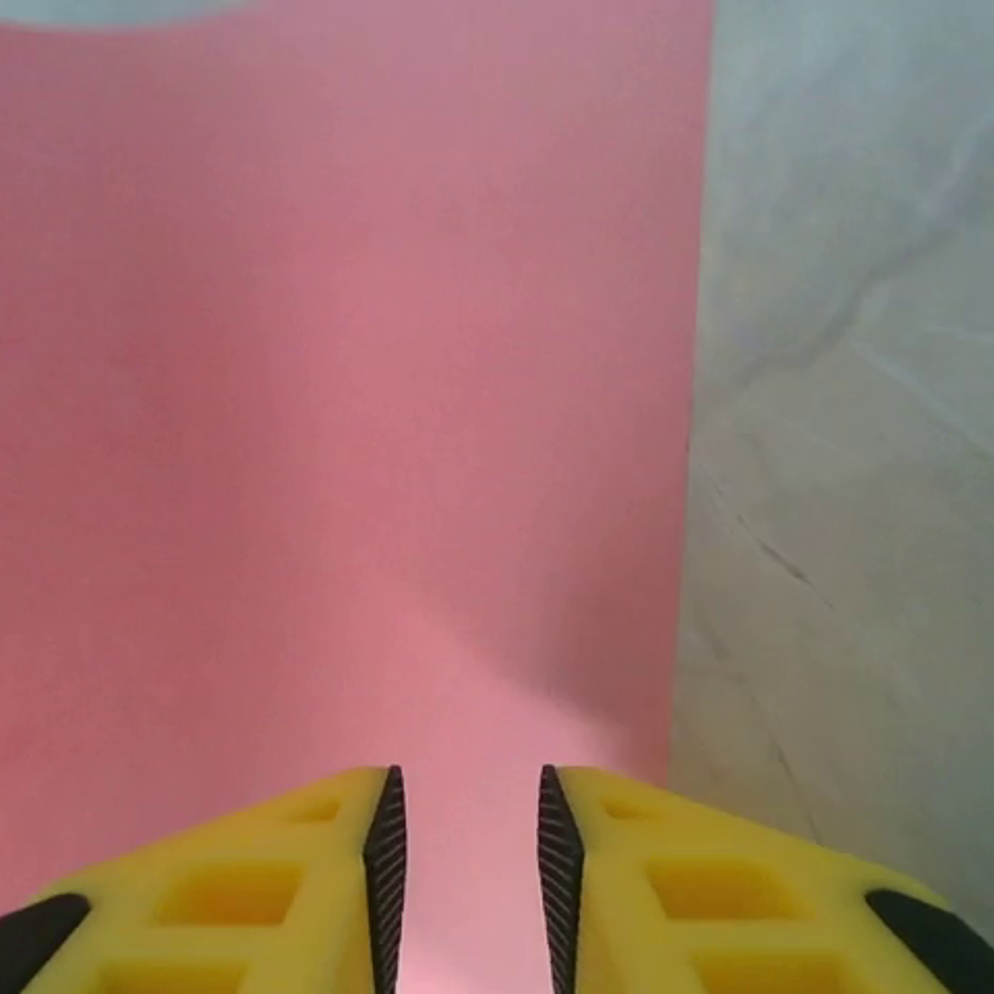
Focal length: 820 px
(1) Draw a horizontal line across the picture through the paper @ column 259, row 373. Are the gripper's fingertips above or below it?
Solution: below
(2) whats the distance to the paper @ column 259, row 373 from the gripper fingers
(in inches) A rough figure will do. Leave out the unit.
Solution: 2
